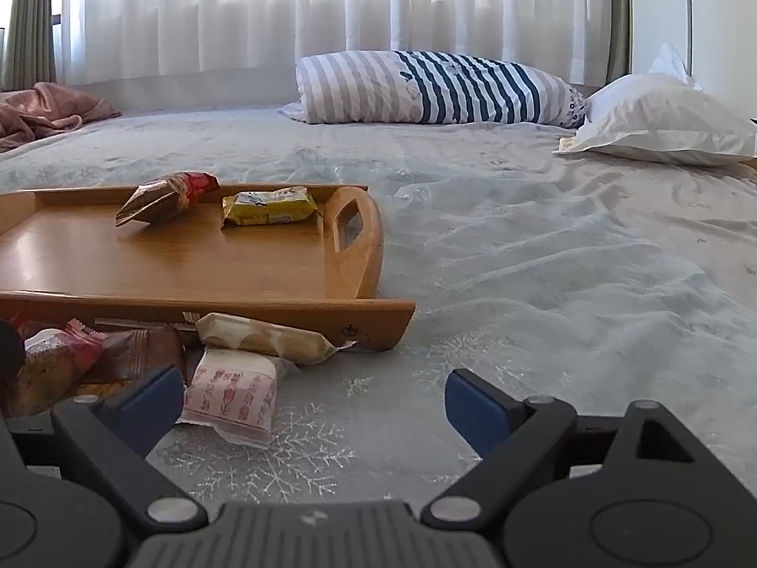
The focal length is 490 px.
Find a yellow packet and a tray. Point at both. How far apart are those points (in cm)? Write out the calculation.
Yellow packet: at (287, 205), depth ≈ 38.8 cm
Tray: at (52, 258), depth ≈ 32.9 cm
Offset across the image ≈ 18.1 cm
Depth offset = 38.8 - 32.9 = 5.9 cm
Total distance = sqrt(offset across the image^2 + depth offset^2) = sqrt(18.1^2 + 5.9^2) = 19.0 cm
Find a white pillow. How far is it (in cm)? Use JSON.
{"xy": [652, 117], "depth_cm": 78.4}
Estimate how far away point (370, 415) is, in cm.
18.4
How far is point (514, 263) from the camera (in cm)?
31.8
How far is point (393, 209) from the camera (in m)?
0.42
